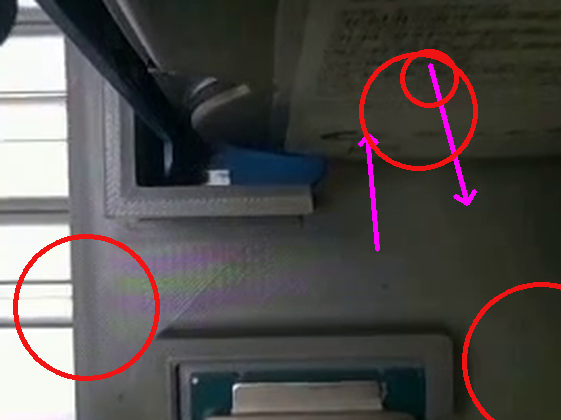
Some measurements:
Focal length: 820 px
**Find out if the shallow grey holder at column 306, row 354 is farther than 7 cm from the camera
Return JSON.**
{"answer": true}

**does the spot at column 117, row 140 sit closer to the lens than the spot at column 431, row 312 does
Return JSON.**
{"answer": true}

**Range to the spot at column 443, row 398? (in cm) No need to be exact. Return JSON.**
{"answer_cm": 16}

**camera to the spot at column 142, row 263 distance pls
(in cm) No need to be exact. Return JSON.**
{"answer_cm": 17}

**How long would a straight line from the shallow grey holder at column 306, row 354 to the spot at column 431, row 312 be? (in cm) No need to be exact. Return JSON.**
{"answer_cm": 3}

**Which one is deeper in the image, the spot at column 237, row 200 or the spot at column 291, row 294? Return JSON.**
{"answer": "spot at column 291, row 294"}

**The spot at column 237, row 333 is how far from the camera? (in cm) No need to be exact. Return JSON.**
{"answer_cm": 17}

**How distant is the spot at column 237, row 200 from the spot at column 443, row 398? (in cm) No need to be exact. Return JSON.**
{"answer_cm": 6}

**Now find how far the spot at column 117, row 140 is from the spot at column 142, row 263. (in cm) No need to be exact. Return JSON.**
{"answer_cm": 5}

